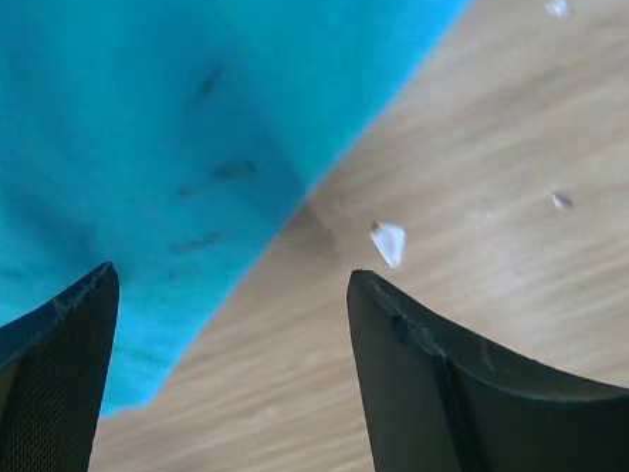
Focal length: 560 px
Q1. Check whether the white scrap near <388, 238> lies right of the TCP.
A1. yes

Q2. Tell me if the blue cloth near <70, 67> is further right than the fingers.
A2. no

